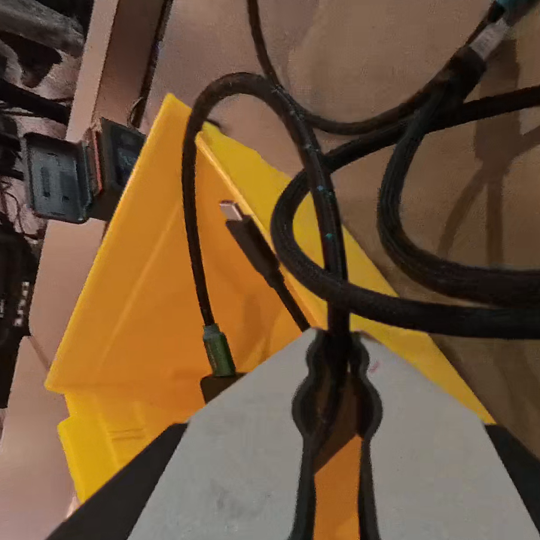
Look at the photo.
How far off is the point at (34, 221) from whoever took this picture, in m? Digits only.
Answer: 3.07
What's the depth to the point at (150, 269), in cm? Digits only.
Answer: 30
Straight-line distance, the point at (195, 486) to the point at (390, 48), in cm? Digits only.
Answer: 28
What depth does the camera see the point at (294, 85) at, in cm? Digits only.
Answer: 35
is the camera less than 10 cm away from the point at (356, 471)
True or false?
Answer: False.
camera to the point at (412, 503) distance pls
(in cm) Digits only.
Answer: 7
